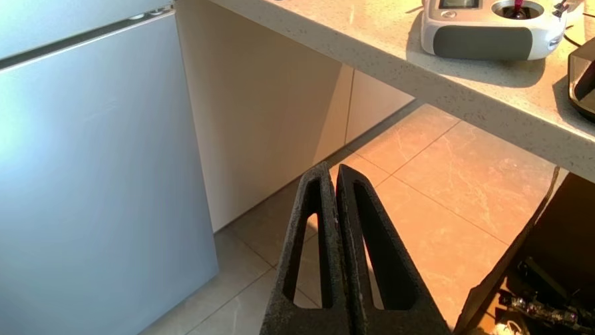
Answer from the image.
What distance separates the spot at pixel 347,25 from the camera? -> Somewhere near 580 mm.
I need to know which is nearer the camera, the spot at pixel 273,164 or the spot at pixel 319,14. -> The spot at pixel 319,14 is nearer.
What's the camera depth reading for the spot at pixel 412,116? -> Close to 1802 mm.
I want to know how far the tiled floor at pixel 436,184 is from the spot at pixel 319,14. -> The distance is about 1057 mm.
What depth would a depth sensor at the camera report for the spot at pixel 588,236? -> 1040 mm or so.
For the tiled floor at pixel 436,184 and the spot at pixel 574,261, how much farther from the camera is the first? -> Just about 419 mm.
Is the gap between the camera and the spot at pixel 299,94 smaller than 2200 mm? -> Yes
